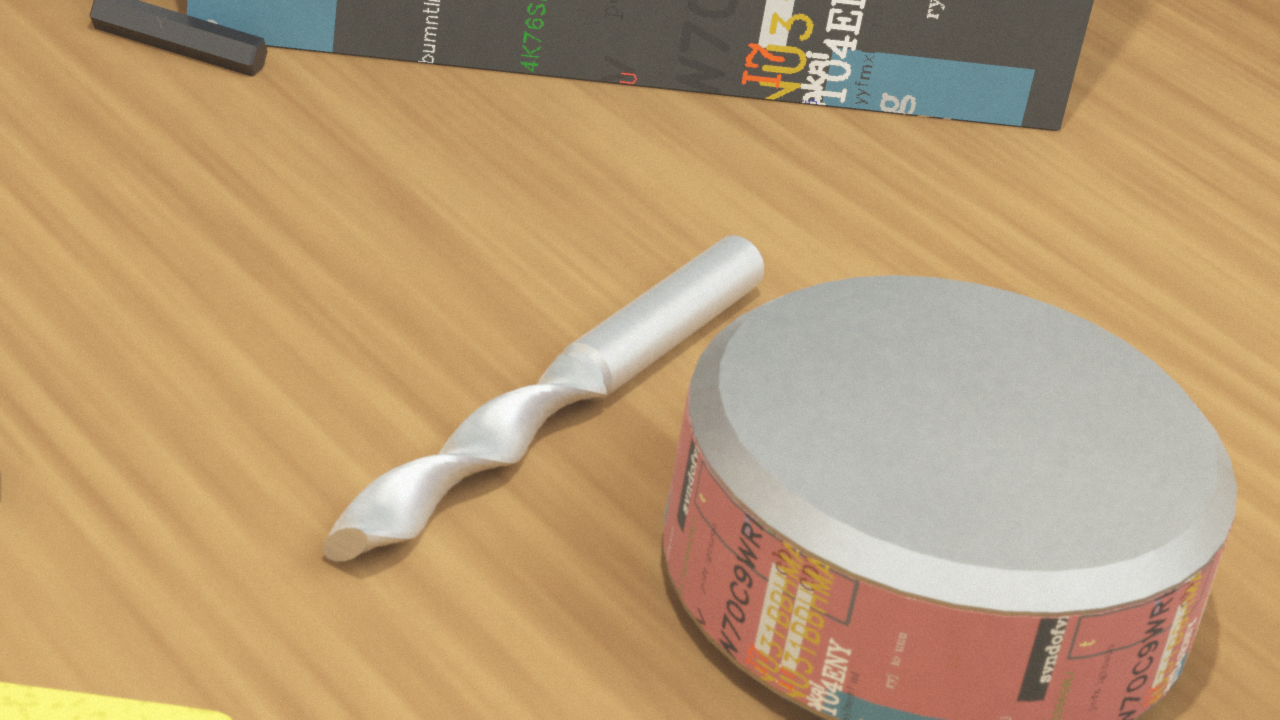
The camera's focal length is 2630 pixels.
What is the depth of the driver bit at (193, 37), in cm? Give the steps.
Actual span ≈ 3.8 cm
Opposite edges: (92, 7), (264, 59)
Apparent span = √((264 − 92)² + (59 − 7)²) = 180 px
Depth = focal length × actual span / apparent span = 2630 × 3.8 / 180 = 55.5 cm
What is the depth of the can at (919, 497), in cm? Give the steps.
Actual span ≈ 8.6 cm
Opposite edges: (668, 497), (1235, 497)
Apparent span = 1235 − 668 = 567 px
Depth = focal length × actual span / apparent span = 2630 × 8.6 / 567 = 39.9 cm
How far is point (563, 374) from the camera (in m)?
0.44
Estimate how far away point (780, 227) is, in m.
0.51
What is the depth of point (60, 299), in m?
0.45
